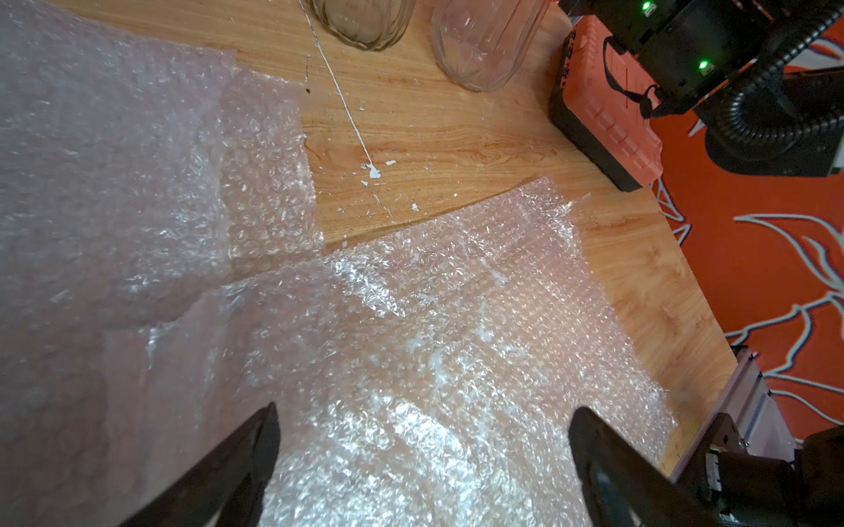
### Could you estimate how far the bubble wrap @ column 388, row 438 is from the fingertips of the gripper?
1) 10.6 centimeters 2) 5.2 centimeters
1

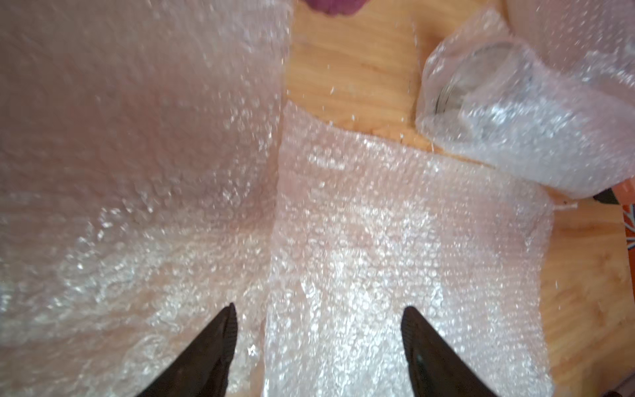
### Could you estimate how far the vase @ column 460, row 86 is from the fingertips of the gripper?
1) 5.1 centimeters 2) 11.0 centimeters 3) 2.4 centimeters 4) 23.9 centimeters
4

